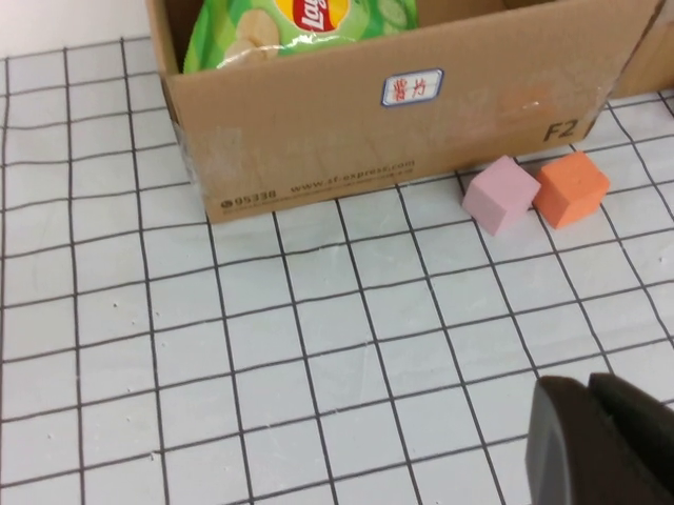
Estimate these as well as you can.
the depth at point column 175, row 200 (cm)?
48.9
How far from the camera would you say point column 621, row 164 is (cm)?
50.1
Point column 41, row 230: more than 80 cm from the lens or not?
No
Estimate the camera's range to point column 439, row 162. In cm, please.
48.2
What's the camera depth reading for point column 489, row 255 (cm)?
46.3
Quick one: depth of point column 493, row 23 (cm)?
36.5
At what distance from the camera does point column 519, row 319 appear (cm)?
43.8
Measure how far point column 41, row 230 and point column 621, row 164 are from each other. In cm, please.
44.5
